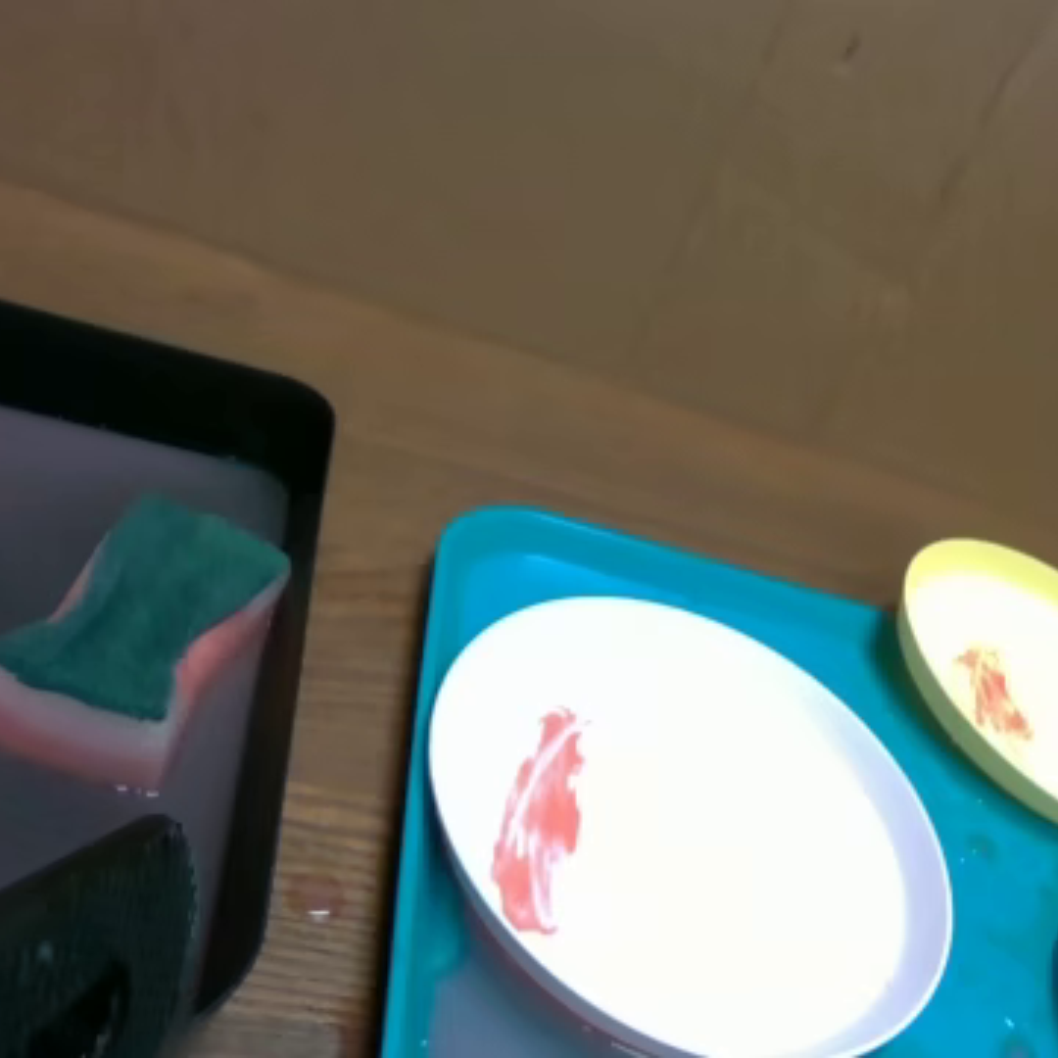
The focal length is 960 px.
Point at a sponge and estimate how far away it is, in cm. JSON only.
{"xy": [80, 689], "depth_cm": 24.4}
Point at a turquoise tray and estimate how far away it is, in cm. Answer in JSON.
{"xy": [518, 556], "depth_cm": 41.9}
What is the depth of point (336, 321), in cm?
53.7
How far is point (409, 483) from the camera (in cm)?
43.8
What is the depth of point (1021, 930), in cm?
35.8
